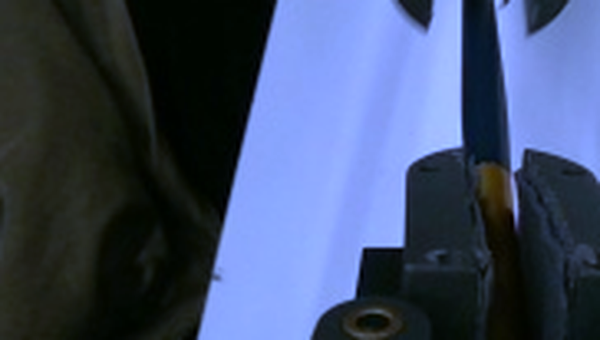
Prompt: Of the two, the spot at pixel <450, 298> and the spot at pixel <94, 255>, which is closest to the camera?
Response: the spot at pixel <450, 298>

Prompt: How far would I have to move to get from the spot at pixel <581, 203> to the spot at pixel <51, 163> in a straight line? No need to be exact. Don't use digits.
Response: two hundred sixty-two millimetres

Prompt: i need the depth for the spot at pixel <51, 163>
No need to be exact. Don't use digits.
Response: three hundred eight millimetres

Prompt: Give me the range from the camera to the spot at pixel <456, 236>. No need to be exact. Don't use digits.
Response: seventy-nine millimetres

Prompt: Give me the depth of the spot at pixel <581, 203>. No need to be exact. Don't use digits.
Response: eighty-two millimetres

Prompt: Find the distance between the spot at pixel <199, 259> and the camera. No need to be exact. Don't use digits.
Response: three hundred forty-one millimetres

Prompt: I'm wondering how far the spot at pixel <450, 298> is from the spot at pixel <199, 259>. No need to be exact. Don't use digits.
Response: two hundred seventy-five millimetres

